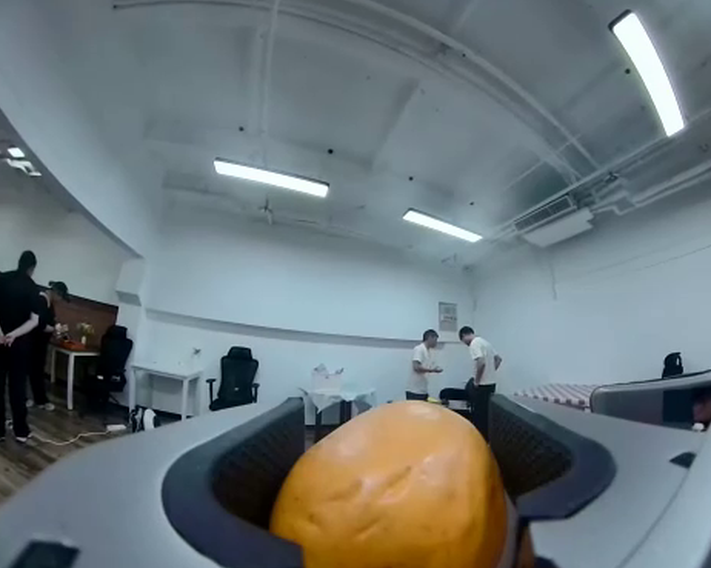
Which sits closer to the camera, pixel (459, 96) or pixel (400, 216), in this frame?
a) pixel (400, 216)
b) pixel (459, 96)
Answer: b
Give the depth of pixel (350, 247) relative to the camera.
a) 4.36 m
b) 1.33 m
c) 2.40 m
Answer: a
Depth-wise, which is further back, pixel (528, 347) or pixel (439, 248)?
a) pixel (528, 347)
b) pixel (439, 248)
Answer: b
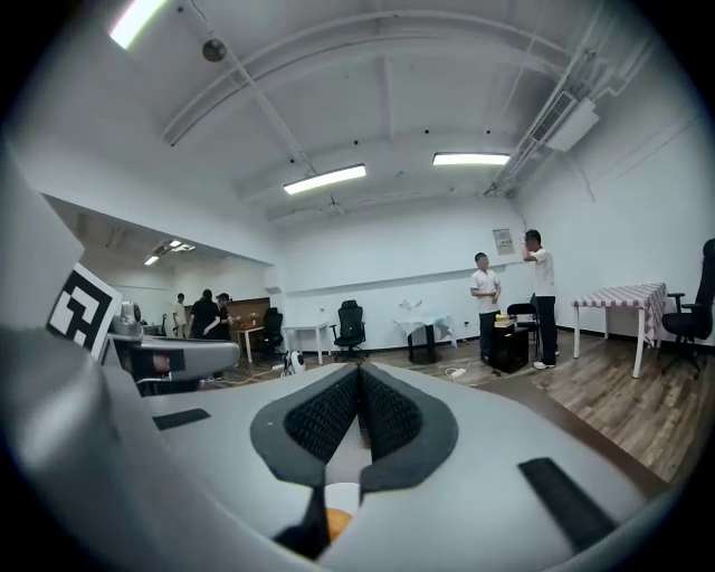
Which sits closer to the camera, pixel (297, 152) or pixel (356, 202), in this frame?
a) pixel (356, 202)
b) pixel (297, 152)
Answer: b
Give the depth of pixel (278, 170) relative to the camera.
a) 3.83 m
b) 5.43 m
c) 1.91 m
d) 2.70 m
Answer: d
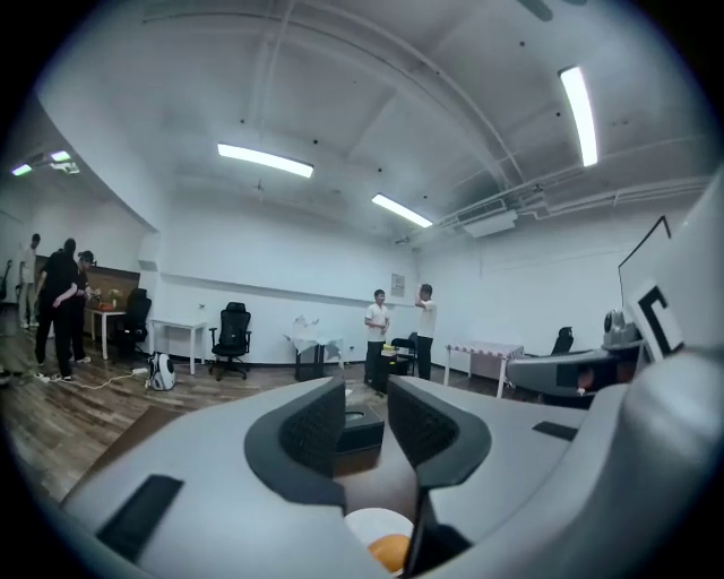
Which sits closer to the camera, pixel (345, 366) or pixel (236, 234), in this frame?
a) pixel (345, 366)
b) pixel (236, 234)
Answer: b
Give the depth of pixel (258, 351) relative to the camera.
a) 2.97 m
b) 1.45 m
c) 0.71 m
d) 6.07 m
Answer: a
